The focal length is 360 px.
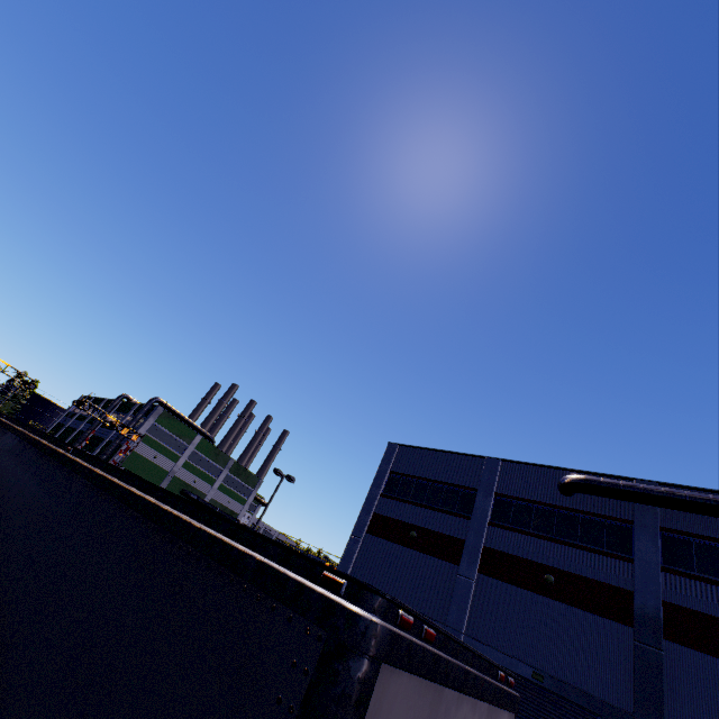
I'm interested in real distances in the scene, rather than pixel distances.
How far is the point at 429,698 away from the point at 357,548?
25.4 metres

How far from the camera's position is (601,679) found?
15.3 metres

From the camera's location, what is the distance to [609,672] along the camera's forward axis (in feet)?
50.2

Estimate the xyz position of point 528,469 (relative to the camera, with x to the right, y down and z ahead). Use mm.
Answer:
(10648, 6898, 22641)

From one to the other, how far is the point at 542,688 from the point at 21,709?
21727mm

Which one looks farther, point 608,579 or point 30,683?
point 608,579

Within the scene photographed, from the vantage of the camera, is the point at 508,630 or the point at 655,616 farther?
the point at 508,630

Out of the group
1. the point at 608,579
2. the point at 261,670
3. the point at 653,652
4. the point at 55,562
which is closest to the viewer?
the point at 261,670

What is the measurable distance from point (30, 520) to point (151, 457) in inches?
2340

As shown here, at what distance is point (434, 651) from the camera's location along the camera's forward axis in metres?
1.84

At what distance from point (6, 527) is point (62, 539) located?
1.47 metres

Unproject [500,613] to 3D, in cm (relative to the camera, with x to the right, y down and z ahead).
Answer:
(724, 1307, 1847)

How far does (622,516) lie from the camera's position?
18.7m

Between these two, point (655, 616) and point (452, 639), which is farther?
point (655, 616)

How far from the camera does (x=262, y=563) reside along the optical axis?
190 cm

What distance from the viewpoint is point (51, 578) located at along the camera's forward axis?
2.80 metres

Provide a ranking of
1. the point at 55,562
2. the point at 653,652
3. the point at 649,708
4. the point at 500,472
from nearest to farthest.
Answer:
the point at 55,562 < the point at 649,708 < the point at 653,652 < the point at 500,472

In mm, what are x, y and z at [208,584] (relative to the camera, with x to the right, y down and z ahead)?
(-840, 1252, 1998)

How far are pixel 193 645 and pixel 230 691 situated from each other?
36cm

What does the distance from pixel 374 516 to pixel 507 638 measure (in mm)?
10485

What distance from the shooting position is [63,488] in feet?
12.5

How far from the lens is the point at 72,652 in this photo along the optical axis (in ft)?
7.11

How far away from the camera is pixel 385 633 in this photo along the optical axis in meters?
1.51
